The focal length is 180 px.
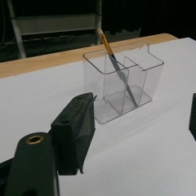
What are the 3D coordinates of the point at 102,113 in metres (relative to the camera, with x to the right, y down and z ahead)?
(0.008, 0.025, 0.286)

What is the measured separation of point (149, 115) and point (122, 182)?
0.136 meters

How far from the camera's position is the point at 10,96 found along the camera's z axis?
34.7 cm

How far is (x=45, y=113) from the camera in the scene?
1.036ft

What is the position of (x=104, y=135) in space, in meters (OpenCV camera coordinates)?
(0.011, 0.059, 0.283)

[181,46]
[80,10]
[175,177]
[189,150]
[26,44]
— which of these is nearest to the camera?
[175,177]

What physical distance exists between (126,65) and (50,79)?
16.7 cm

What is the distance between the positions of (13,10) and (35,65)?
124.2 cm

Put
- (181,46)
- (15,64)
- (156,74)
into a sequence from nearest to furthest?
(156,74) < (15,64) < (181,46)

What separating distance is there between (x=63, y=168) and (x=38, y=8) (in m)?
1.835

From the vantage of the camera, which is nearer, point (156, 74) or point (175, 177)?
point (175, 177)

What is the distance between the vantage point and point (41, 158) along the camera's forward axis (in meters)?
0.062

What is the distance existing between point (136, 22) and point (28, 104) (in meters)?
2.488

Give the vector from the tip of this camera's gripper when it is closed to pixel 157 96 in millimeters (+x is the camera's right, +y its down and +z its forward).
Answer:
(97, -10, 248)

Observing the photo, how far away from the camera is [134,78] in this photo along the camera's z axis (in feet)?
0.885

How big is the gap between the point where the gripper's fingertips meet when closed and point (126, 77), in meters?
0.152

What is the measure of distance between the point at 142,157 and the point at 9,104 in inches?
9.53

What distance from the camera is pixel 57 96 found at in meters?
0.351

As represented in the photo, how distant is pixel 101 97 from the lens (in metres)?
0.261

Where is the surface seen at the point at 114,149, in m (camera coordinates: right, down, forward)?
(0.025, 0.076, 0.263)

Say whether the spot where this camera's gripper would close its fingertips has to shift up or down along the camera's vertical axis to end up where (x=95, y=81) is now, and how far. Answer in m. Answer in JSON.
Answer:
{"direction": "up", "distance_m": 0.032}

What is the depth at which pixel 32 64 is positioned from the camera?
0.472 metres

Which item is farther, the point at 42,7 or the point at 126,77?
the point at 42,7

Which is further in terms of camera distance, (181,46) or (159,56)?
(181,46)

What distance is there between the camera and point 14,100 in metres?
0.341

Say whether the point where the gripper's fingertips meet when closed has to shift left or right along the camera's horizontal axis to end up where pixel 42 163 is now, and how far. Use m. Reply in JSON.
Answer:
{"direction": "left", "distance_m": 0.045}

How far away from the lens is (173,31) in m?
1.153
